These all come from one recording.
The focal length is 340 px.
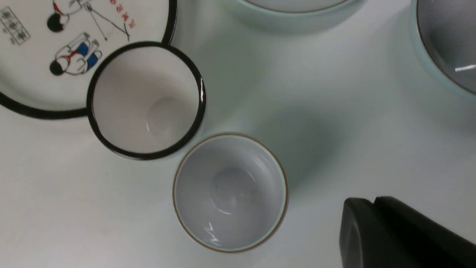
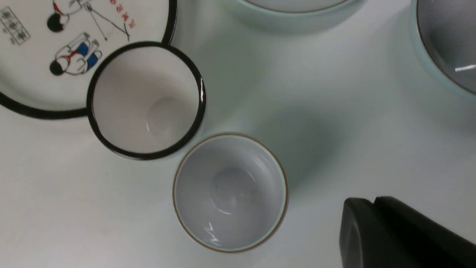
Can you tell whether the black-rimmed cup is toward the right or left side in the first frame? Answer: Left
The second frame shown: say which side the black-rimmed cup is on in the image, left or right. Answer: Left
